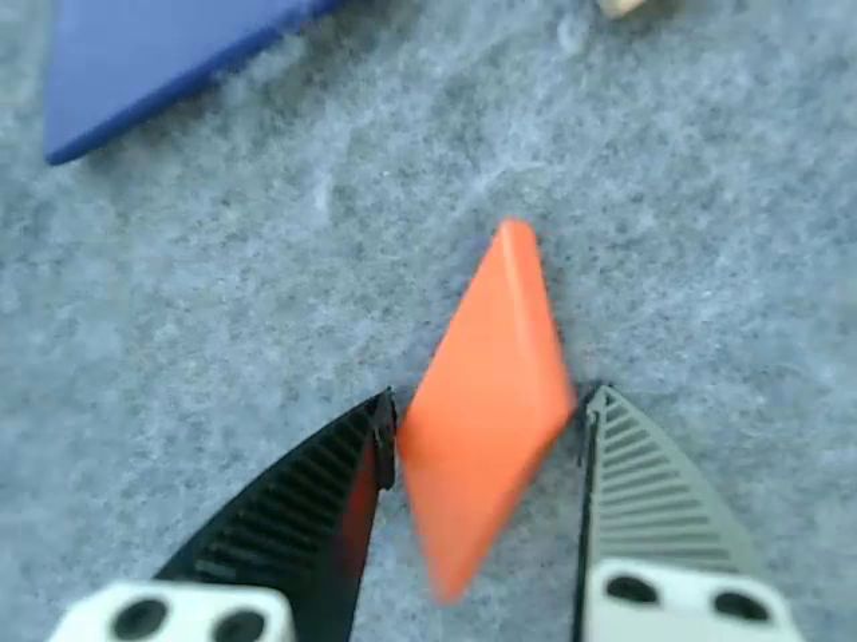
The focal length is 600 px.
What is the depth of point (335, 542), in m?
0.090
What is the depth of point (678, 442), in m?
0.122
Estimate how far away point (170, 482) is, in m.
0.131
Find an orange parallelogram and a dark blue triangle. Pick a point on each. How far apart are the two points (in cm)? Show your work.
Orange parallelogram: at (496, 400), depth ≈ 10.5 cm
Dark blue triangle: at (129, 56), depth ≈ 9.0 cm
Difference in the image plane ≈ 7.7 cm
Depth difference = 10.5 − 9.0 = 1.5 cm
Total distance = √(difference in the image plane² + depth difference²) = √(7.7² + 1.5²) = 7.8 cm
